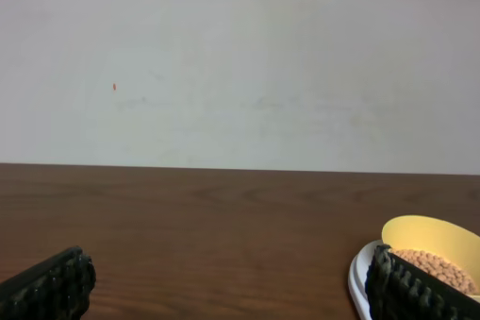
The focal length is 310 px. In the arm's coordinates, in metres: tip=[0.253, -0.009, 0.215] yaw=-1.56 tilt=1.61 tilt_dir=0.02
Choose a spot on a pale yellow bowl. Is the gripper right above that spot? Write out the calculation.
Pale yellow bowl: at (471, 257)
Where the gripper would land: below the picture
Gap right in the picture ≈ 0.272 m
Gap up in the picture ≈ 0.196 m
Picture right, in the arm's axes = (cos(yaw), sin(yaw)) = (cos(-1.56), sin(-1.56)) = (0.011, -1.000)
Picture up, in the arm's axes = (-sin(yaw), cos(yaw)) = (1.000, 0.011)
Move = gap right · picture right + gap up · picture up = 0.272 · (0.011, -1.000) + 0.196 · (1.000, 0.011) = (0.199, -0.270) m
Target = tip + move = (0.253, -0.009) + (0.199, -0.270) = (0.452, -0.279) m
Length of the move = √(0.199² + (-0.270)²) = 0.335 m
Lined up (within 0.02 m)? 0.335 ≥ 0.02, so no
